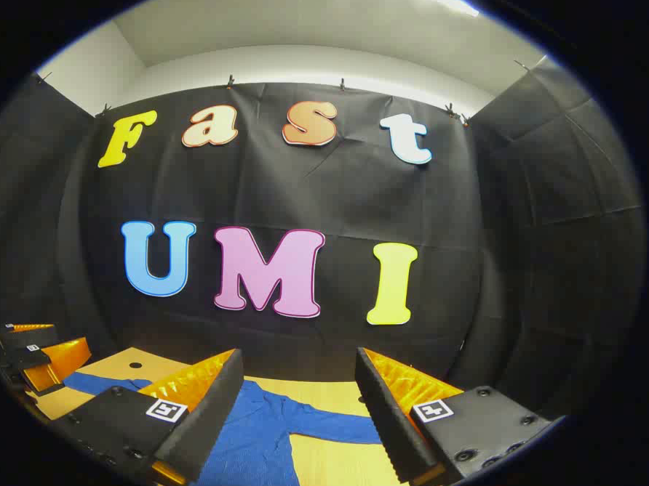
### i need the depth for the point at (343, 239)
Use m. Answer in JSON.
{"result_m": 0.754}

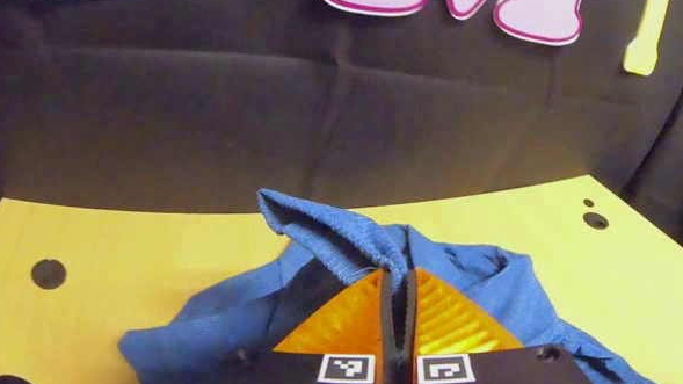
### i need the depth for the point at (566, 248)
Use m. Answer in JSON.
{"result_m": 0.478}

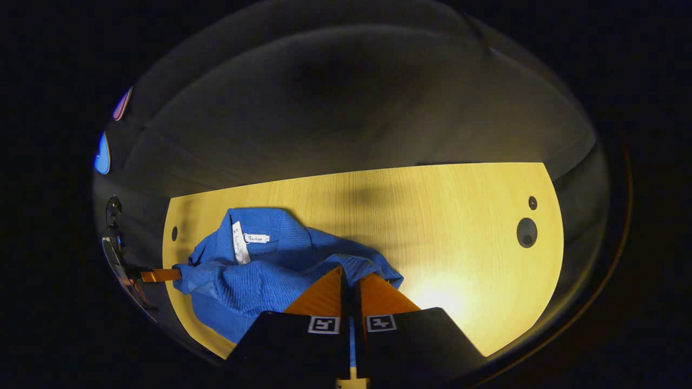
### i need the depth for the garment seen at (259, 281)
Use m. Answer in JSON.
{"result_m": 0.148}

